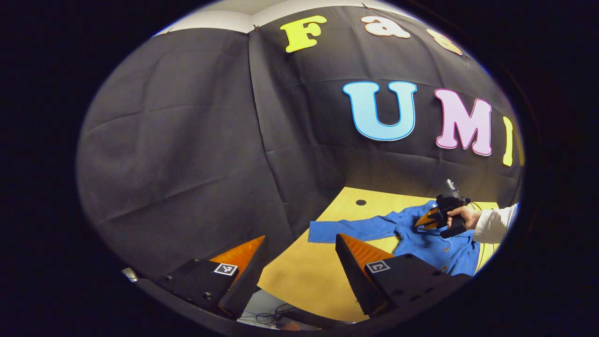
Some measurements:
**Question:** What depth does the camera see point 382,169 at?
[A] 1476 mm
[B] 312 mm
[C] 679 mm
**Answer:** C

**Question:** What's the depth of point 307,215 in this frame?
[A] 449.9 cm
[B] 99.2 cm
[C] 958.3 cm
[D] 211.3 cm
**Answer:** B

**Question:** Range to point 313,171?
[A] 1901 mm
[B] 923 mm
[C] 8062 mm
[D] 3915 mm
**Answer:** B

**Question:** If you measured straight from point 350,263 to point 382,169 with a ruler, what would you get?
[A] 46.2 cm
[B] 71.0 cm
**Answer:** B

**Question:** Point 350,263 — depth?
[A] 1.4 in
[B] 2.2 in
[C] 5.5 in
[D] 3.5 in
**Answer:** D

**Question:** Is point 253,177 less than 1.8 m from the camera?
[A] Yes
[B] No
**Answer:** A

